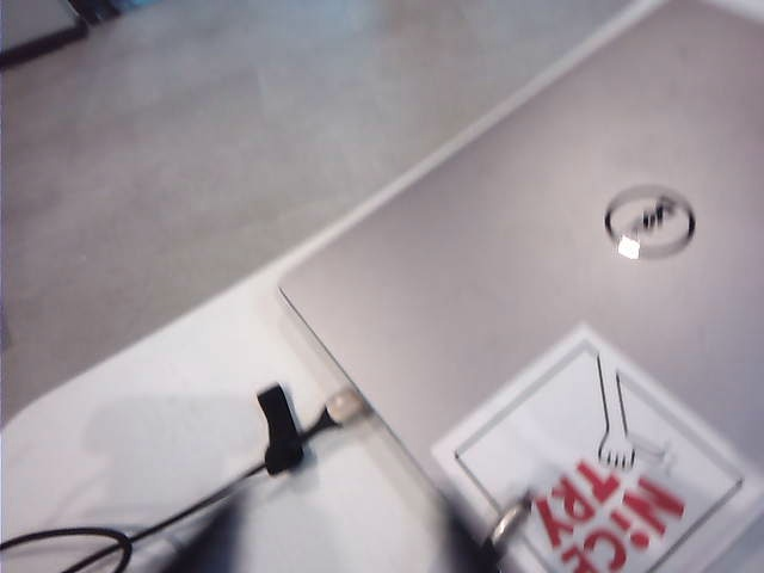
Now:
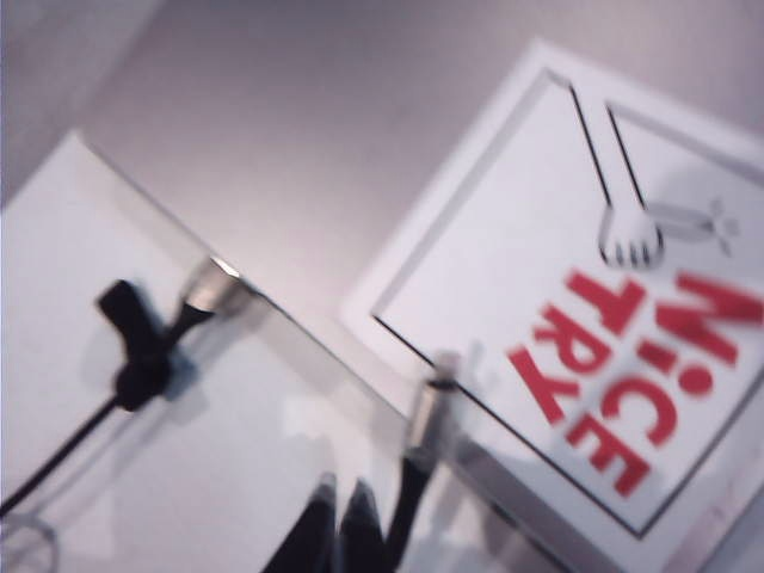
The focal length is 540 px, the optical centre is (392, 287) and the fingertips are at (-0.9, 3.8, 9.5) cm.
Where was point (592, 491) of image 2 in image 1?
out of view
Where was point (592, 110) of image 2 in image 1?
[607, 372]
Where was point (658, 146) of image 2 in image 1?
[640, 403]
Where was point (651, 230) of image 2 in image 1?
[629, 449]
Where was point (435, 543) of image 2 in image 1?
out of view
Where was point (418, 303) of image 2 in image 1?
[484, 455]
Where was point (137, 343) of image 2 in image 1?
[280, 430]
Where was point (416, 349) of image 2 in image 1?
[478, 482]
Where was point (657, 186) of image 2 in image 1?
[636, 426]
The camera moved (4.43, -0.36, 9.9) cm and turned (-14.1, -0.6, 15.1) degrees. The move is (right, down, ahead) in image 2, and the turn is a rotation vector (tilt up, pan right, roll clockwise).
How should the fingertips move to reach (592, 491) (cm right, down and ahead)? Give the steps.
Match in image 1: out of view, so can't triangulate
Depth by eye ≈ 11.5 cm
Right of the camera = (x − centre x) × depth / focal length = (592 − 392) × 11.5 / 540 = 4.3 cm
Down from the camera = (y − centre y) × depth / focal length = (491 − 287) × 11.5 / 540 = 4.3 cm
From the fingertips = (right, down, depth) − fingertips = (4.3, 4.3, 11.5) − (-0.9, 3.8, 9.5) = (5.2, 0.5, 2.0) cm
Is that point where the fingertips would close? no
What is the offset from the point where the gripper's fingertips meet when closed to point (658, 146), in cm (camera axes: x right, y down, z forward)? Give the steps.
Match in image 1: (640, 403)
Lens distortion: small
Corrected for the turn = (640, 403) rotated by (14.1, 0.6, -15.1) degrees = (649, 201)
Shift in y = 201 − 146 = 55 px
Pixels from centre = 201 − 287 = -86 px
Depth = (focal length × move down − pixels from centre × move ahead) / shift = (540 × (-0.36) − (-86) × 9.9) / 55 = (-194.4 − (-851.4)) / 55 = 657 / 55 = 11.9 cm
Right of the camera = (x − centre x) × depth / focal length = (658 − 392) × 11.9 / 540 = 5.9 cm
Down from the camera = (y − centre y) × depth / focal length = (146 − 287) × 11.9 / 540 = -3.1 cm
From the fingertips = (right, down, depth) − fingertips = (5.9, -3.1, 11.9) − (-0.9, 3.8, 9.5) = (6.8, -6.9, 2.4) cm
Is that point where the fingertips would close? no
